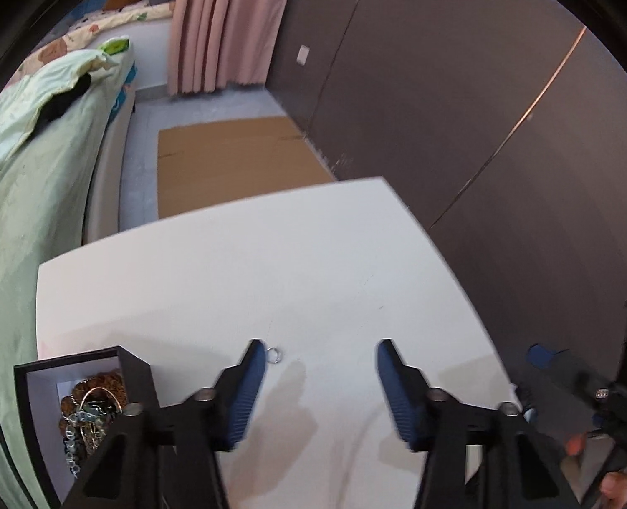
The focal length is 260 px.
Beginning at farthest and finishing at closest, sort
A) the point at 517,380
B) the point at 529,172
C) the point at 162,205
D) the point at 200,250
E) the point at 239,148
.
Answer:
the point at 239,148, the point at 162,205, the point at 517,380, the point at 529,172, the point at 200,250

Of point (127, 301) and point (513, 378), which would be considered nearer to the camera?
point (127, 301)

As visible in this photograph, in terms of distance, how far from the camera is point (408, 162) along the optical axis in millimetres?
695

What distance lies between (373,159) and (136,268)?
799mm

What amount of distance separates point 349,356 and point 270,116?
53.18 inches

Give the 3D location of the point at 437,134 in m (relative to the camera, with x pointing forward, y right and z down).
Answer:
(0.578, 0.325, -0.329)

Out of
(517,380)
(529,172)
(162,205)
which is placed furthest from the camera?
(162,205)

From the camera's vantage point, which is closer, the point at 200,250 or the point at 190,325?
the point at 190,325

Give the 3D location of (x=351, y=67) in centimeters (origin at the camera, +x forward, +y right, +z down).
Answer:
(76.7, 13.3, -70.5)

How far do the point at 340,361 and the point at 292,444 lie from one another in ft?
0.26

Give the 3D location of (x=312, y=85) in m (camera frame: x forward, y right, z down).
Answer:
(1.003, -0.010, -0.787)

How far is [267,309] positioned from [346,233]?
0.389ft

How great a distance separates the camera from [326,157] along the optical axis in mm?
1061

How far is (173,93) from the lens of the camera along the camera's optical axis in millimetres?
1107

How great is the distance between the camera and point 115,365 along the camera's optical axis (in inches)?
4.47

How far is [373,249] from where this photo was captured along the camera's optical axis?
0.27 meters

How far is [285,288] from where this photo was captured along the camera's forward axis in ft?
0.72

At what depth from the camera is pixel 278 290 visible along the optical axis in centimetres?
21.6

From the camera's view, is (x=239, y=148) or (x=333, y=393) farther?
(x=239, y=148)

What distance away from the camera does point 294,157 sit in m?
1.06

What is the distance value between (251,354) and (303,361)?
0.319 feet

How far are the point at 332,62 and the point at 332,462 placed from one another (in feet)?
3.88

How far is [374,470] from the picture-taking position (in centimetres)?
14.5
